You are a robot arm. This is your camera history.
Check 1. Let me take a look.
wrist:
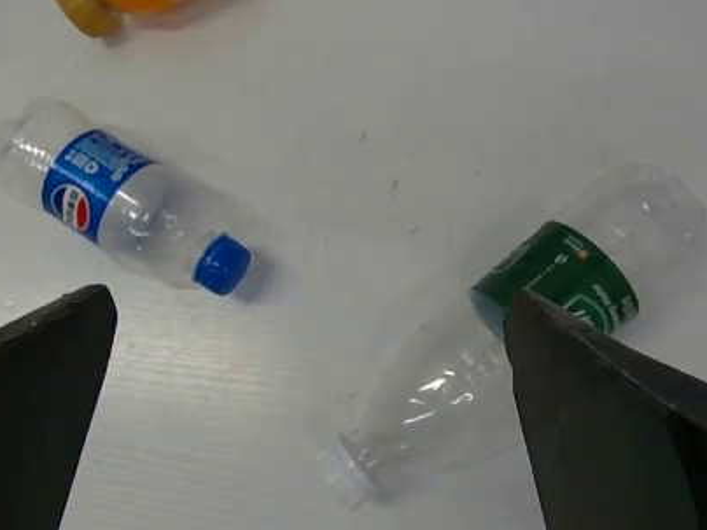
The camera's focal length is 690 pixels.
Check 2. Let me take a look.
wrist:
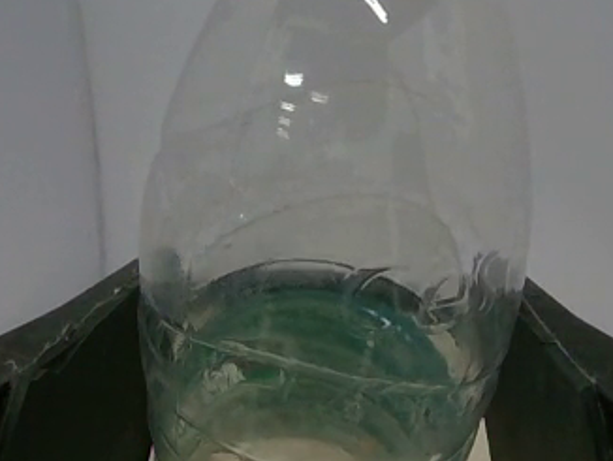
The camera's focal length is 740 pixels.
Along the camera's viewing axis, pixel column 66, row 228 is 24.3 inches out.
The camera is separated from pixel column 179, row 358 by 4.6 inches.
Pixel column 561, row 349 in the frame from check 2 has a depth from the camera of 3.7 inches.
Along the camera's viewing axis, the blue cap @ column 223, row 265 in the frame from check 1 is 14.4 inches out.
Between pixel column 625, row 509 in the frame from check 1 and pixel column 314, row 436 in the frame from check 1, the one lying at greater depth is pixel column 314, row 436 in the frame from check 1.
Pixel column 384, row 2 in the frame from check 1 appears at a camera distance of 17.1 inches.
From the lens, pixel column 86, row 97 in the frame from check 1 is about 17.1 inches away.
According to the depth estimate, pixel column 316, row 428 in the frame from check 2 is 4.4 inches from the camera.
